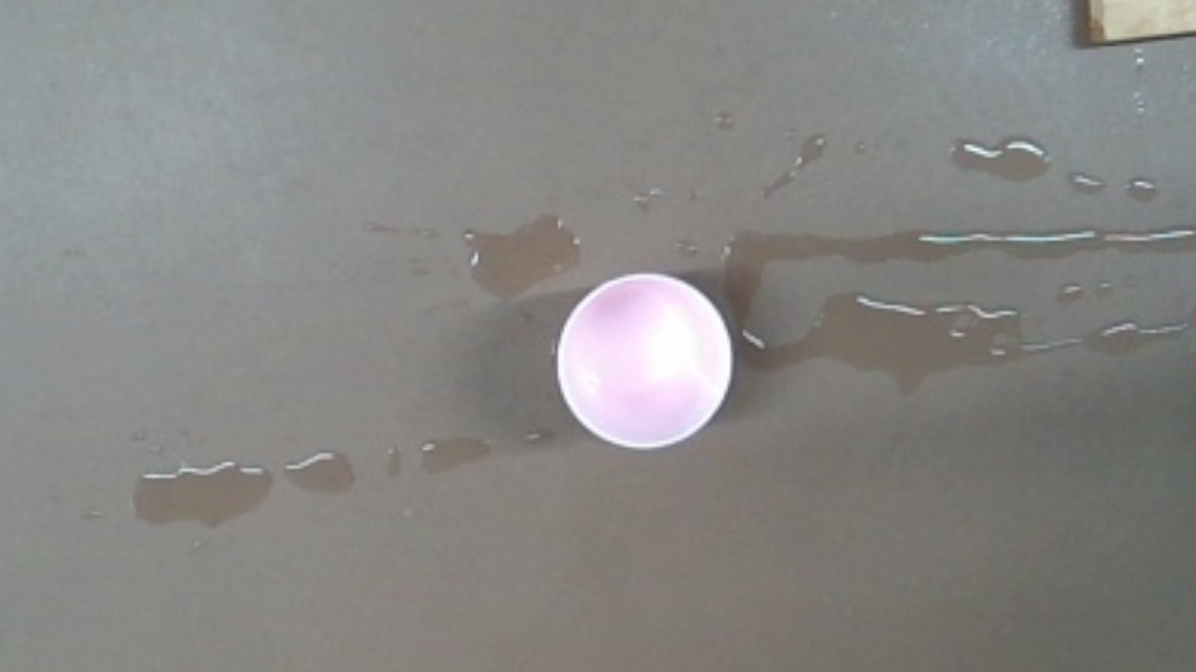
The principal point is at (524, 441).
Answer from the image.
Find the wet spill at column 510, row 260 in the camera frame (x right, y up, z forward) and report its coordinates in centimetres. -0.7, 9.1, 59.8
Using a camera-centered coordinate system with x right, y up, z forward, where is the pink cup, in centimetres? 5.3, 4.0, 54.2
